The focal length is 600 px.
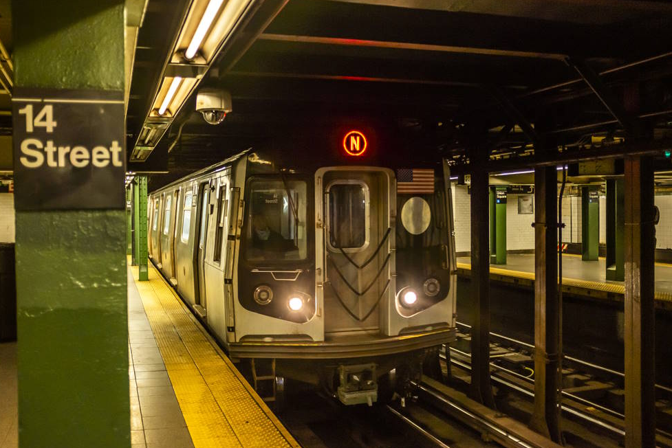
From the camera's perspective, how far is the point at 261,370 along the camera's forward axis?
6.17 metres

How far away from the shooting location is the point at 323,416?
23.5 ft

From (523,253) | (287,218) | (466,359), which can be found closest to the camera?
(287,218)

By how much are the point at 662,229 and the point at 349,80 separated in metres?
16.9

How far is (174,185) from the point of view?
41.3ft

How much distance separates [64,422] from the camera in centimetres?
242

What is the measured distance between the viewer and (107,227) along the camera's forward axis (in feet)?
7.99

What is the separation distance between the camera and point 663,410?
803 centimetres

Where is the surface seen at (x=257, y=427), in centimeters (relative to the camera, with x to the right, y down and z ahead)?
(-62, 161, 476)

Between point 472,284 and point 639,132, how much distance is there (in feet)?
9.35

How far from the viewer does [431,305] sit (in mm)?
6588

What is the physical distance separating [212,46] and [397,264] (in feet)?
11.8

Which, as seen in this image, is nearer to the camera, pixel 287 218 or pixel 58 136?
pixel 58 136

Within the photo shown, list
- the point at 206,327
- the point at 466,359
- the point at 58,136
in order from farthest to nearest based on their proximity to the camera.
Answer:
1. the point at 466,359
2. the point at 206,327
3. the point at 58,136

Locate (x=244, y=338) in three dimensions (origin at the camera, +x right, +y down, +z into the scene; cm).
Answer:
(-92, 115, 607)

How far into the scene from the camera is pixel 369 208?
6.55 metres

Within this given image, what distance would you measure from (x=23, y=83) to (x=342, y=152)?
13.8 ft

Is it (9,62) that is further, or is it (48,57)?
(9,62)

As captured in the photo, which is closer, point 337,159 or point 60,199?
point 60,199

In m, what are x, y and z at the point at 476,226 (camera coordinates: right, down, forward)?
(1.69, 0.03, 7.28)

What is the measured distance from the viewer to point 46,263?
7.81 ft

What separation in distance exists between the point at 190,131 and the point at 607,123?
5.98 m

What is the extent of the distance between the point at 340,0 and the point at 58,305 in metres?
2.88
